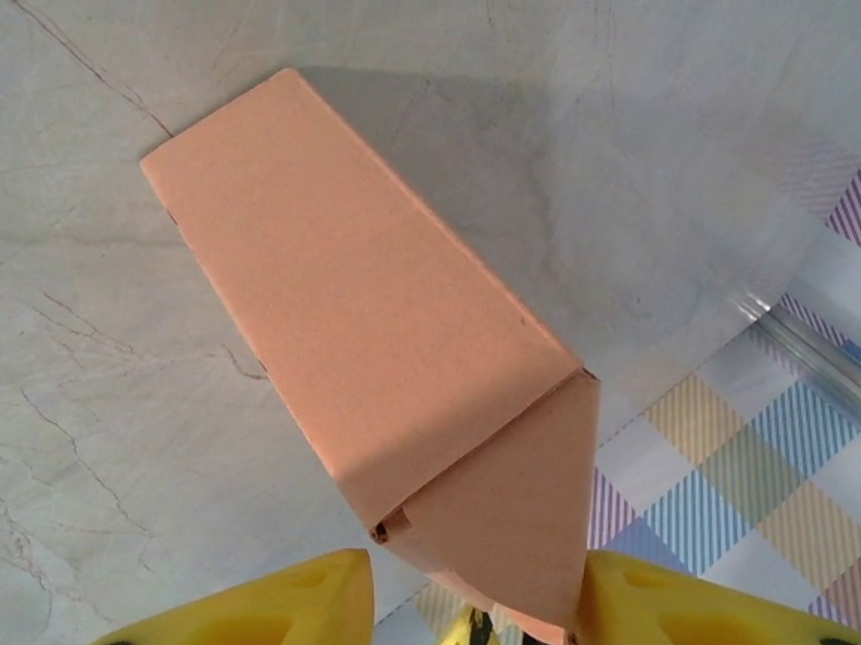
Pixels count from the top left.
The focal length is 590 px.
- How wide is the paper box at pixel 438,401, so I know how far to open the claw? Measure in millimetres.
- Probably around 40 millimetres.
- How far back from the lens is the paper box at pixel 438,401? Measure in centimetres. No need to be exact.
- Looks like 9 centimetres.
